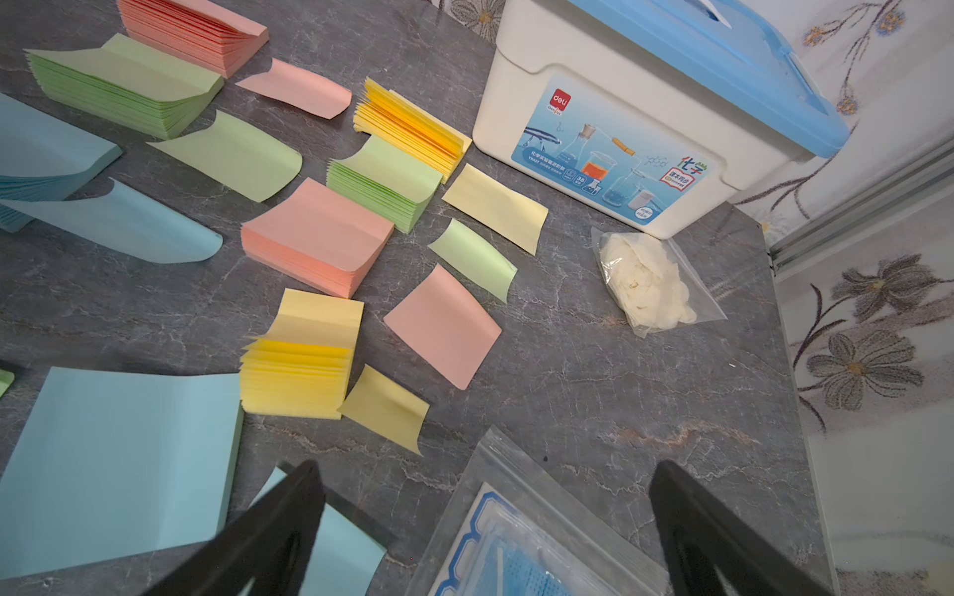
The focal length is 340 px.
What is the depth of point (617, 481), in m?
0.270
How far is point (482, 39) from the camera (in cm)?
53.2
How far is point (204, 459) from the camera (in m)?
0.180
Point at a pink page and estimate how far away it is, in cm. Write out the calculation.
Pixel: (438, 319)
Opposite edges: (411, 292), (482, 360)
Span in the image = sqrt((482 - 411)^2 + (360 - 292)^2) = 98 px
Actual span ≈ 7.8 cm
Depth = focal length * actual span / span in the image = 340 * 7.8 / 98 = 27.1 cm
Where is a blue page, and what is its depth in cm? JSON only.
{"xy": [117, 477], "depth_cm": 16.3}
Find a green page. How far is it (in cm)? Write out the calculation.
Pixel: (468, 253)
Opposite edges: (442, 233), (510, 284)
Span in the image = sqrt((510 - 442)^2 + (284 - 233)^2) = 85 px
Actual span ≈ 7.8 cm
Depth = focal length * actual span / span in the image = 340 * 7.8 / 85 = 31.2 cm
